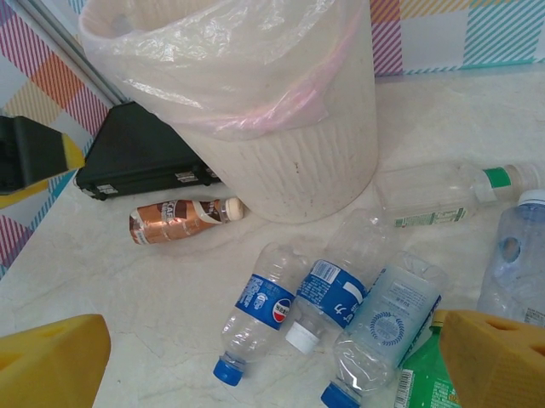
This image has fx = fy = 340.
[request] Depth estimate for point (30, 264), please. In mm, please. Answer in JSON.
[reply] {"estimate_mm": 619}
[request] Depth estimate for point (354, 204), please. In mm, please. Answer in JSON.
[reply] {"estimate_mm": 441}
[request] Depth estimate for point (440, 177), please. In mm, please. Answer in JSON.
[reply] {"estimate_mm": 369}
